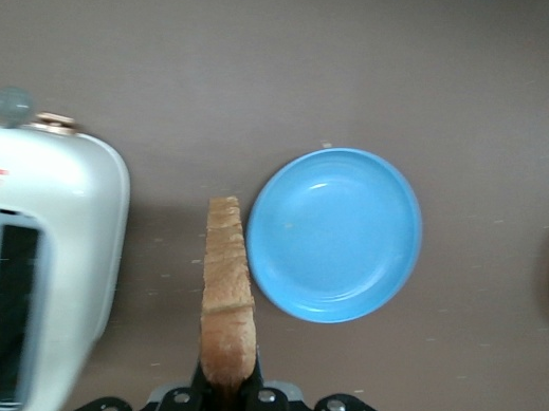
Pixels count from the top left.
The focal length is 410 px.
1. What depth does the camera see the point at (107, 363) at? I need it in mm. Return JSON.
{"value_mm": 444}
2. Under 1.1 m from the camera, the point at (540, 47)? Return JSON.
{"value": true}
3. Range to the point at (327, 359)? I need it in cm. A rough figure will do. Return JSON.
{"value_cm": 51}
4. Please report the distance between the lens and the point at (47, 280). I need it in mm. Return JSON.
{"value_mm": 266}
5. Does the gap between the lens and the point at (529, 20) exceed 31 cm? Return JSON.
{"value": true}
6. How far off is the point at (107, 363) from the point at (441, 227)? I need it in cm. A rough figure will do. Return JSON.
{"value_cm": 43}
